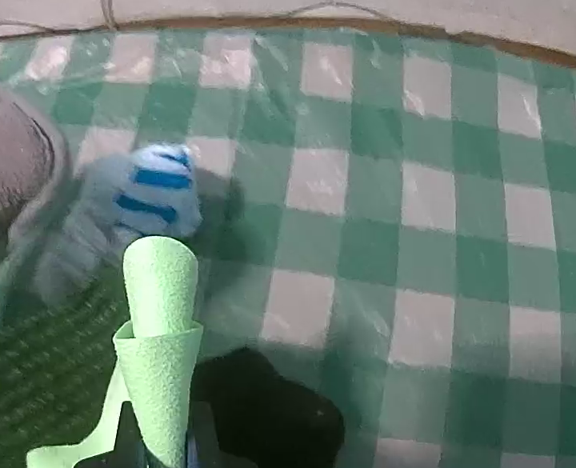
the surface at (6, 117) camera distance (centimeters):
14.3
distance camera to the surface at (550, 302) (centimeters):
22.7
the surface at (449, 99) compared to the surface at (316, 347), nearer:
surface at (316, 347)
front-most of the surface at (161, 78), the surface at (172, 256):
surface at (172, 256)
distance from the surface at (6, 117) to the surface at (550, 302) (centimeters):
25.4
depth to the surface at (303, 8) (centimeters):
82.9
